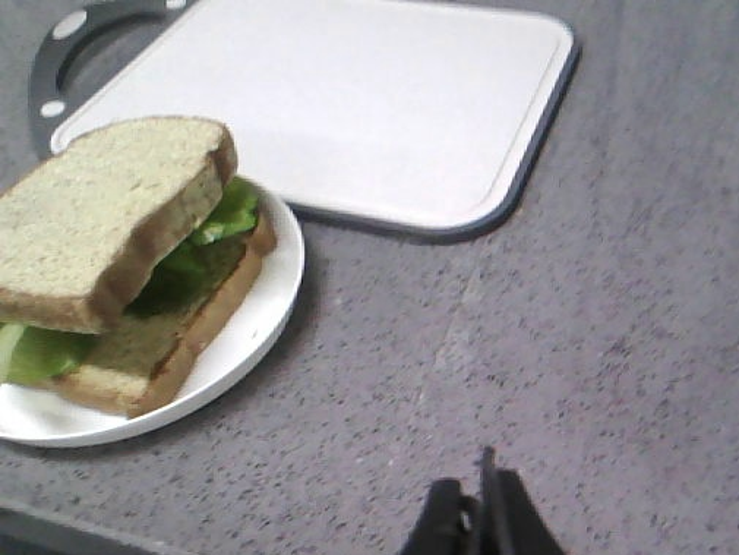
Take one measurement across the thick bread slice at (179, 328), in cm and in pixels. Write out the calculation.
True size ≈ 12.4 cm
Edges: (92, 406), (275, 244)
Size in pixels = √((275 − 92)² + (406 − 244)²) = 244 px
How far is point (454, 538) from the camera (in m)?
0.092
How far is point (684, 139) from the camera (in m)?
0.455
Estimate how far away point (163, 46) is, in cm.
54.6
